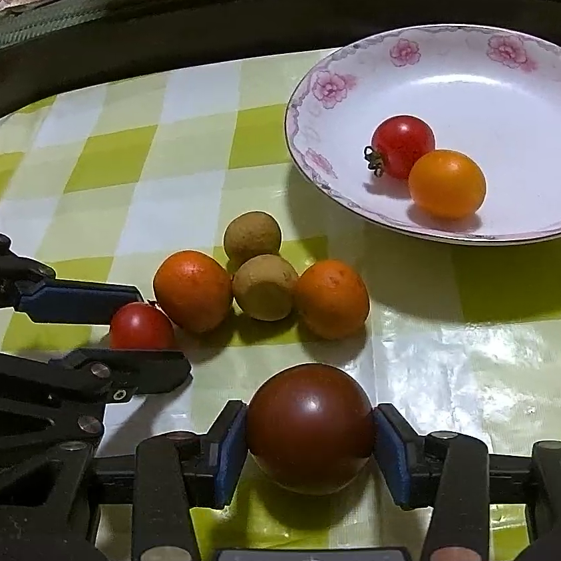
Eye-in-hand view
The smaller orange @ <331, 301> is how far from the camera? 18 centimetres
check: width of the smaller orange @ <331, 301> < 1 centimetre? no
From where the camera stands, is the red cherry tomato @ <402, 139> or the dark round fruit @ <309, 428> closer? the dark round fruit
